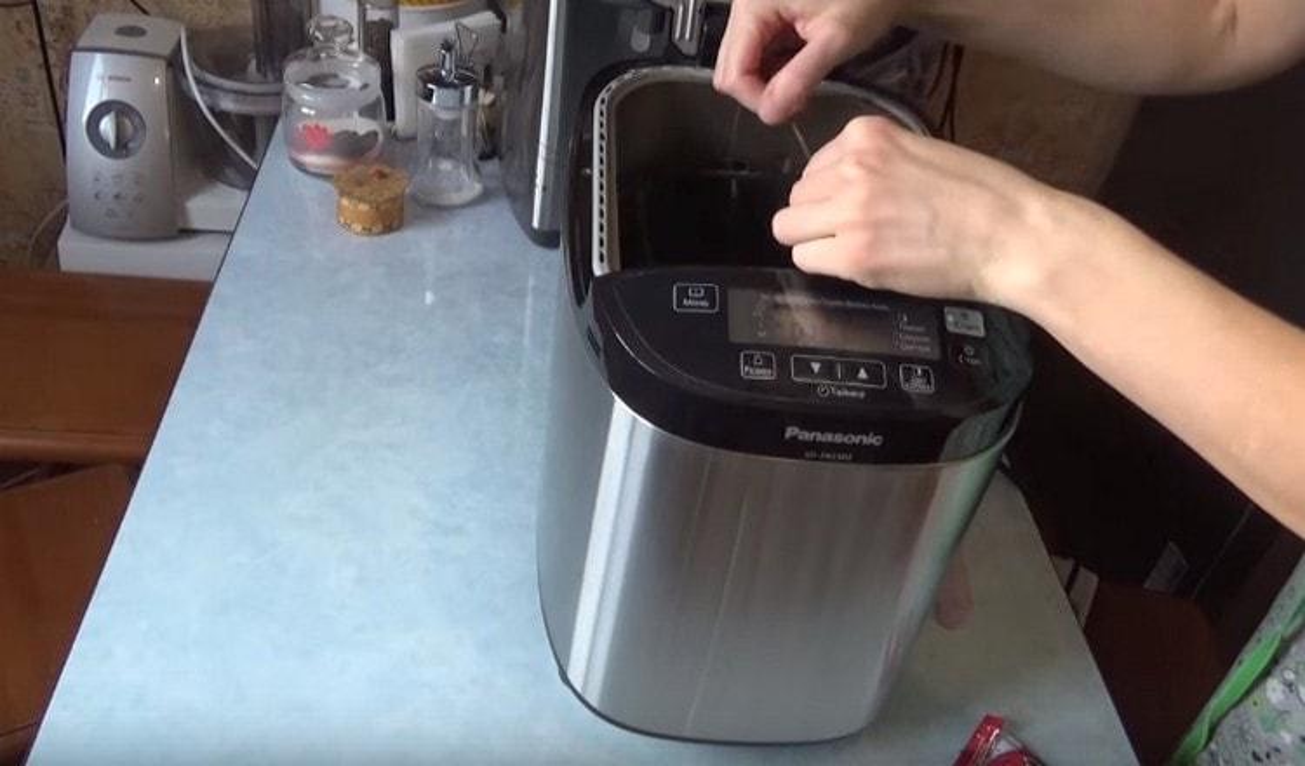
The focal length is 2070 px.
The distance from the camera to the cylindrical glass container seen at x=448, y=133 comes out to 1.92 m.
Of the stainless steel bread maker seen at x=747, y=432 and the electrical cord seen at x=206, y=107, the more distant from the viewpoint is the electrical cord.
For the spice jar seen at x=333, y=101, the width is 0.09 m.
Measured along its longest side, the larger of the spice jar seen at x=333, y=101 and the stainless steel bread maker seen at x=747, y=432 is the stainless steel bread maker.
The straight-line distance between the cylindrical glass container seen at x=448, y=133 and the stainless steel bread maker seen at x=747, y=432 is 0.71 m.
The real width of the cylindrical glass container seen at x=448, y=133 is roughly 0.06 m.
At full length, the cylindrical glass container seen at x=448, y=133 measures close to 0.15 m.
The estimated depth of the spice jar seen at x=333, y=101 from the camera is 1.90 m.
